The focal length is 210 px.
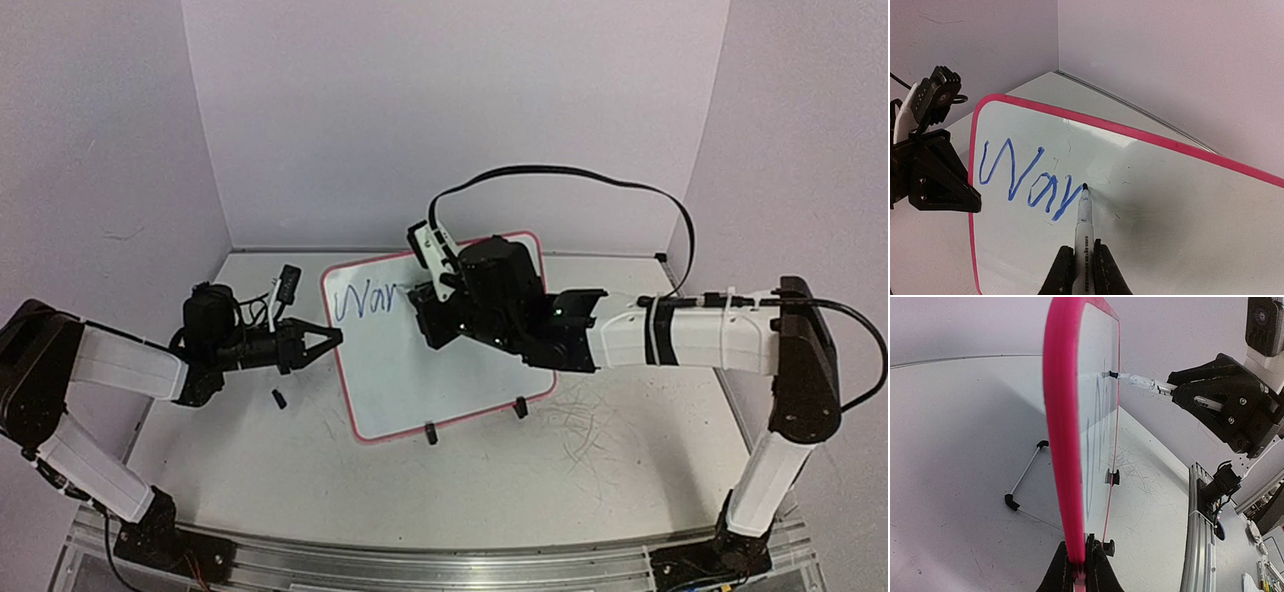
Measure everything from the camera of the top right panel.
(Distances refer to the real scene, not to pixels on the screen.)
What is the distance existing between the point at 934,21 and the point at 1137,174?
529 mm

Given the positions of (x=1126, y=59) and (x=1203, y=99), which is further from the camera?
(x=1126, y=59)

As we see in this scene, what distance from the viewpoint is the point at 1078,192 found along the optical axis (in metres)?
0.14

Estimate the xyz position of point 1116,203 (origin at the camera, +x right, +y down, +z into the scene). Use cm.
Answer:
(2.3, 3.8, 13.8)

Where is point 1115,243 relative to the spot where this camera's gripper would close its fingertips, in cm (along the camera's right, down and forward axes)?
(2.2, 1.9, 5.0)

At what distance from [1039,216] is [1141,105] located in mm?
516

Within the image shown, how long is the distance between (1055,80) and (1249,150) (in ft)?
1.99

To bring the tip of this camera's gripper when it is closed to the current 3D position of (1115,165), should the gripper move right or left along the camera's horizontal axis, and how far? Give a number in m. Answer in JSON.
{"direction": "right", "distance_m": 0.019}

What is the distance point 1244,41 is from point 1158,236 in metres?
0.43

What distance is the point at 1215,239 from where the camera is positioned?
119 mm

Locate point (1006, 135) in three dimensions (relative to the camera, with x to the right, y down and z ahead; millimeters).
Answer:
(-58, -9, 155)

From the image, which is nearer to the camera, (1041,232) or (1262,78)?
(1041,232)

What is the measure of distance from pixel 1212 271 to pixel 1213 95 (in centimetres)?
42.6

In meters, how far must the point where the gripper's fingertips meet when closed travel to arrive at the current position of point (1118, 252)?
0.06

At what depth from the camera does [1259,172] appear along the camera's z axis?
0.341ft

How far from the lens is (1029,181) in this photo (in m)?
0.16

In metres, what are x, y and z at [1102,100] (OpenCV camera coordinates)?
(0.058, -0.134, 0.593)

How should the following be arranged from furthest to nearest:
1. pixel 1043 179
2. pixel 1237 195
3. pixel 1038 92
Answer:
pixel 1038 92 → pixel 1043 179 → pixel 1237 195

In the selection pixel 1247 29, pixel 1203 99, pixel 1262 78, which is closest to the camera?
pixel 1247 29

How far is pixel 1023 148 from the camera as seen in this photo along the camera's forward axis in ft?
0.50

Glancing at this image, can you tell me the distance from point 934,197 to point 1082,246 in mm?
172

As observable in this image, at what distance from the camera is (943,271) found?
10.13 inches

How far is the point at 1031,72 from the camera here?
674 mm

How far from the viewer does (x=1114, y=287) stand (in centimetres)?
6.0

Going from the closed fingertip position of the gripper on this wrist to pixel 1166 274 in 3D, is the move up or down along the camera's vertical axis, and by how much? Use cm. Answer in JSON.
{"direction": "down", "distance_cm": 4.7}

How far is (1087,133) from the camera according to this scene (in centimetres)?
13.6

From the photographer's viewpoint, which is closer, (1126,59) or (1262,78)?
(1262,78)
